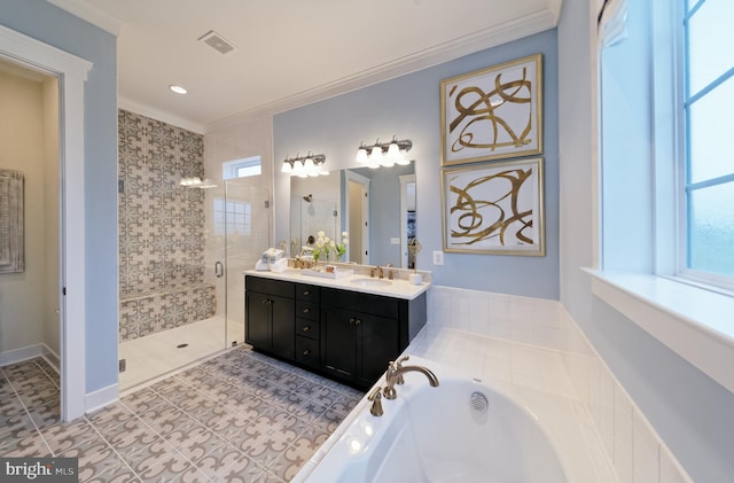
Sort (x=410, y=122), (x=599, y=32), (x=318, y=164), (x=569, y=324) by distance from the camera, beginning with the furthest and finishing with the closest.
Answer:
(x=318, y=164)
(x=410, y=122)
(x=569, y=324)
(x=599, y=32)

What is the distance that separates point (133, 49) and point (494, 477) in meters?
3.89

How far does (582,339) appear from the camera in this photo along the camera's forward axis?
1242 mm

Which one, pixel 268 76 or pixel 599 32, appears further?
pixel 268 76

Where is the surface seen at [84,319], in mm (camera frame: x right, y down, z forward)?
(-1918, 529, 1758)

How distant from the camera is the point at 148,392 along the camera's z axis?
6.70 feet

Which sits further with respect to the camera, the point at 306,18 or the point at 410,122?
the point at 410,122

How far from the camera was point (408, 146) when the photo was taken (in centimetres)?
229

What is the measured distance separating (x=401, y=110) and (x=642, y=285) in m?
2.11

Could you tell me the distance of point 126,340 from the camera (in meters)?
2.94

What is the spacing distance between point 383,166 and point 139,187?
3.07m

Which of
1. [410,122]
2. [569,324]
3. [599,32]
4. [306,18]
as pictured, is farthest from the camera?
[410,122]

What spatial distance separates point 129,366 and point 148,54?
9.17 ft

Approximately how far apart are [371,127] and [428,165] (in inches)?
28.1

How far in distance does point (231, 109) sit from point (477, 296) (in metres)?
3.50

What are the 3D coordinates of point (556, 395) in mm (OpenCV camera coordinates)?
(949, 768, 1295)

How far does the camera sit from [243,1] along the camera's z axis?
1.70 meters

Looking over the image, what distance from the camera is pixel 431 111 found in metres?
2.20

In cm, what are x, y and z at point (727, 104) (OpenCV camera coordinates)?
(87, -33, 62)

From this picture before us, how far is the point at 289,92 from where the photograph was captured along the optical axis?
9.16 ft

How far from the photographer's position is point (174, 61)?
2322mm

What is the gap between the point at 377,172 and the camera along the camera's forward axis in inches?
97.1

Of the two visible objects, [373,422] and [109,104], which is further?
[109,104]
